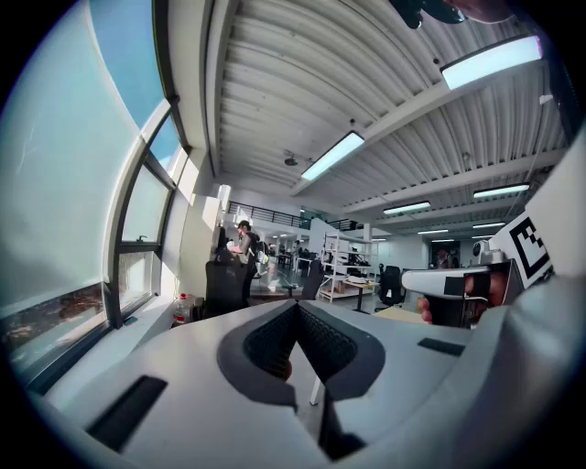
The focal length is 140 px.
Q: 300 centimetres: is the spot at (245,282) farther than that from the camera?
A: No
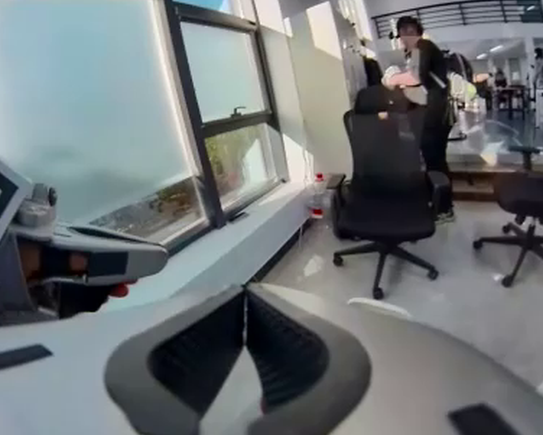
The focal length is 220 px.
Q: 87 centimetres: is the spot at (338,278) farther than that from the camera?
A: Yes
